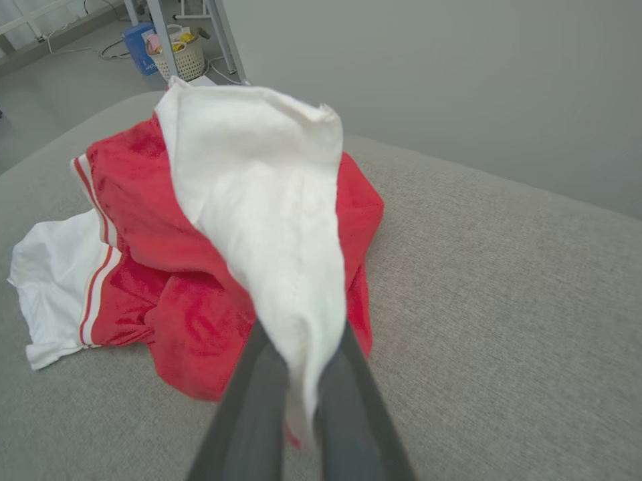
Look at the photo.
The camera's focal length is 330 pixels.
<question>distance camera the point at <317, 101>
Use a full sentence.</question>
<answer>The z-distance from the camera to the point at <317, 101> is 0.655 meters.</answer>
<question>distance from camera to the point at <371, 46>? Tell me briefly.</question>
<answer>The depth of the point at <371, 46> is 0.498 meters.</answer>
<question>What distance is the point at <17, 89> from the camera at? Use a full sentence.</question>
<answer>By my estimate, the point at <17, 89> is 1.978 meters from the camera.</answer>
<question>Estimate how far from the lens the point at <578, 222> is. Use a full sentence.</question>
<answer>The photo places the point at <578, 222> at a depth of 0.258 meters.</answer>
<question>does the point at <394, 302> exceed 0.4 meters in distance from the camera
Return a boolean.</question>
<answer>false</answer>
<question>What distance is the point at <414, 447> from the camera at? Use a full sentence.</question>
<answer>In camera coordinates, the point at <414, 447> has a depth of 0.170 meters.</answer>
